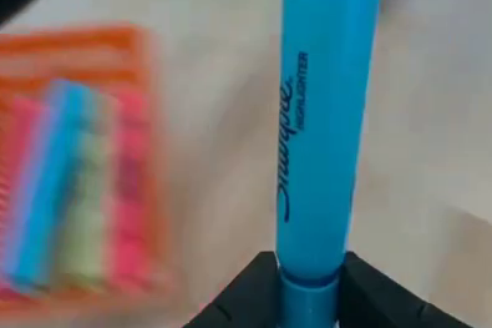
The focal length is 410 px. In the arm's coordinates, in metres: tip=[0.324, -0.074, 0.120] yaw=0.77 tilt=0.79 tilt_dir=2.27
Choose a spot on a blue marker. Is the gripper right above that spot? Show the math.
Blue marker: at (315, 149)
Spot straight below the gripper: (309, 272)
Error right in the picture: about -0.004 m
Error up in the picture: about 0.013 m
Picture right, in the arm's axes = (cos(yaw), sin(yaw)) = (cos(0.77), sin(0.77)) = (0.718, 0.696)
Picture up, in the arm's axes = (-sin(yaw), cos(yaw)) = (-0.696, 0.718)
Move = error right * picture right + error up * picture up = -0.004 * (0.718, 0.696) + 0.013 * (-0.696, 0.718) = (-0.012, 0.007) m
New position = tip + move = (0.324, -0.074) + (-0.012, 0.007) = (0.312, -0.067) m
Distance to move = sqrt((-0.012)^2 + 0.007^2) = 0.014 m
Lined up (within 0.02 m)? 0.014 < 0.02, so yes
